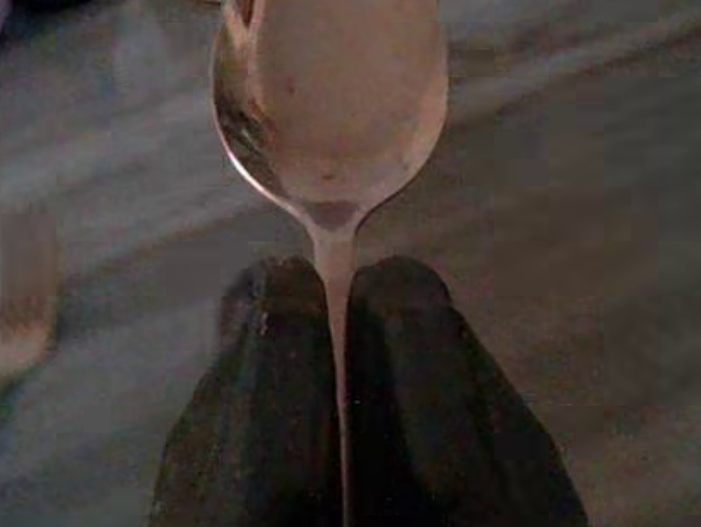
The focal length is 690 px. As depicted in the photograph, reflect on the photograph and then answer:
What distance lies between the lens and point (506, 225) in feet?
0.69

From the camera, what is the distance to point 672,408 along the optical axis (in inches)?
6.10

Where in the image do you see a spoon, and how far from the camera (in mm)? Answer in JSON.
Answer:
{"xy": [332, 57], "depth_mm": 120}

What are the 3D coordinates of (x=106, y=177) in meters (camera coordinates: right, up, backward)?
(-0.106, 0.038, -0.289)

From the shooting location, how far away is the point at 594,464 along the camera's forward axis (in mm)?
149

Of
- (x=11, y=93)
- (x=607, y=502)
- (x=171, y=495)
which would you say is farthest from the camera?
(x=11, y=93)

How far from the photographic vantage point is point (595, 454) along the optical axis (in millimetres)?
150

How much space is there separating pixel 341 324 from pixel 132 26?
399 mm

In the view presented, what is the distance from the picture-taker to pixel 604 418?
156mm

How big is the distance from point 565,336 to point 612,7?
0.18 metres

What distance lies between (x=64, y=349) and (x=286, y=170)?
129mm

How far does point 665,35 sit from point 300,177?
0.21 metres

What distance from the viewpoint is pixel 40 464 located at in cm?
17.9

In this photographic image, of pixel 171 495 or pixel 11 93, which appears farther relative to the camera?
pixel 11 93

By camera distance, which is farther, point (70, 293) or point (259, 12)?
point (70, 293)

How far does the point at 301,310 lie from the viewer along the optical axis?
0.08 m

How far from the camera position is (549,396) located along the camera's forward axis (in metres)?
0.16

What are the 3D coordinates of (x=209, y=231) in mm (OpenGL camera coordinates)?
(-51, 12, -241)
